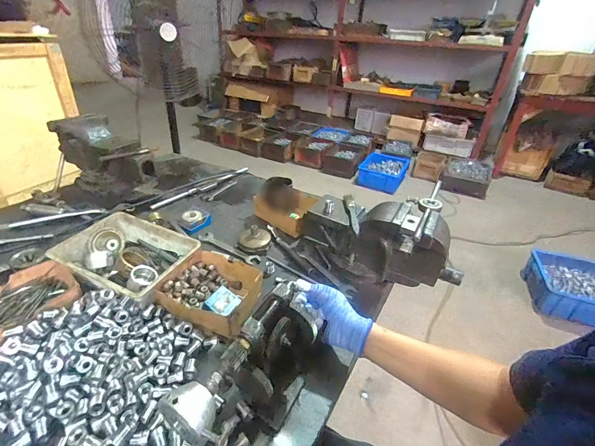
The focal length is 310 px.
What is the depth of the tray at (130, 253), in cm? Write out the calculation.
Edge pixels: (46, 256), (200, 243)
Actual size ≈ 31.4 cm
Apparent size = sqrt((200 - 46)^2 + (256 - 243)^2) = 155 px
Depth = focal length * actual size / apparent size = 310 * 31.4 / 155 = 62.8 cm
